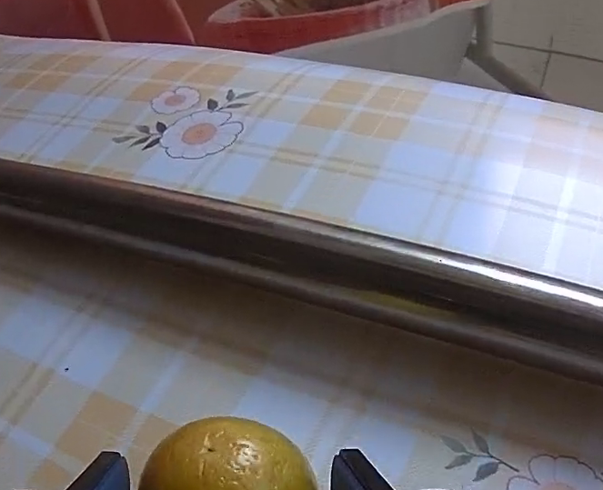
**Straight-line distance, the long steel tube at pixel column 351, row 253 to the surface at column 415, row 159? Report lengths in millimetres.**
That's roughly 90 millimetres.

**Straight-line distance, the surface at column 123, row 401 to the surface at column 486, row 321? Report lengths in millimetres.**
That's roughly 119 millimetres.

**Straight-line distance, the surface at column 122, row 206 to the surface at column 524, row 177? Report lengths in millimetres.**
That's roughly 161 millimetres.

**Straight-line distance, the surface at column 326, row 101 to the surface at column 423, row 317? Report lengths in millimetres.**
That's roughly 158 millimetres.

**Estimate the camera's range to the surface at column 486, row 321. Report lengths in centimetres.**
The depth is 19.7 centimetres.

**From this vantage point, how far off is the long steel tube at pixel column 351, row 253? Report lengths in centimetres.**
Close to 21.4 centimetres.

